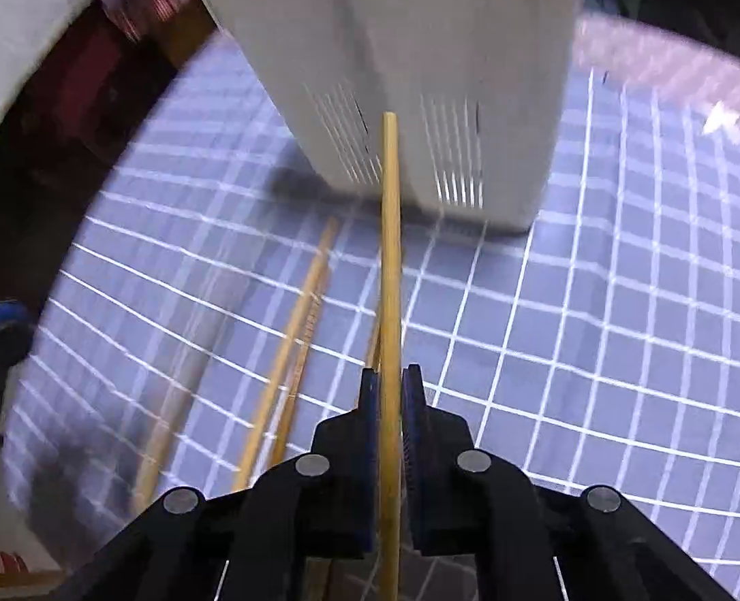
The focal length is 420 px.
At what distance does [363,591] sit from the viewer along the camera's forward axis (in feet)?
0.566

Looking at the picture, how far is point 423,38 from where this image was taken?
11.8 centimetres

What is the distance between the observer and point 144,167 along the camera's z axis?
0.319 metres

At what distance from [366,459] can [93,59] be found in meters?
1.427

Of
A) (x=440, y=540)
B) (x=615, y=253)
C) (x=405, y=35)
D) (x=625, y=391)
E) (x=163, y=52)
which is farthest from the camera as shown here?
(x=163, y=52)

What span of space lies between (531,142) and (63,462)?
14.22 inches

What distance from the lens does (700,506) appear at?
0.143 m

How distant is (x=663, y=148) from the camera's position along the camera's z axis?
21.2 centimetres

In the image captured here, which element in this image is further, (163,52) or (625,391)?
(163,52)

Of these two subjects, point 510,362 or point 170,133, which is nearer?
point 510,362

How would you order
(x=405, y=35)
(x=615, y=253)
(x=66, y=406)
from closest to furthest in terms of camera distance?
(x=405, y=35), (x=615, y=253), (x=66, y=406)

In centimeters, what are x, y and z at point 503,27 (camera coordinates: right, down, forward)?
(3.9, -8.1, 10.1)

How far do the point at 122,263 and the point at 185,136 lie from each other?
0.122 m

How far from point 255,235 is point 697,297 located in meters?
0.268

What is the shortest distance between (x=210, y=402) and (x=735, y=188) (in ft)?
1.180

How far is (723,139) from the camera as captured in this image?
20.2 centimetres

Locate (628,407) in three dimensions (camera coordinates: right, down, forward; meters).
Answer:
(0.126, 0.054, 0.173)

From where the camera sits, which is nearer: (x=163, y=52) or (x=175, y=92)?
(x=175, y=92)

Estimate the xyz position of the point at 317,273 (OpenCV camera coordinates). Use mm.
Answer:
(-30, -15, 238)

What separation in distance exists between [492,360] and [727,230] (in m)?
0.173

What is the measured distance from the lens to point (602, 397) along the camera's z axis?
17.8 centimetres

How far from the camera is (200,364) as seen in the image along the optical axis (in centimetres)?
23.7

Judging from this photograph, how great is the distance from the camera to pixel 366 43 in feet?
0.424
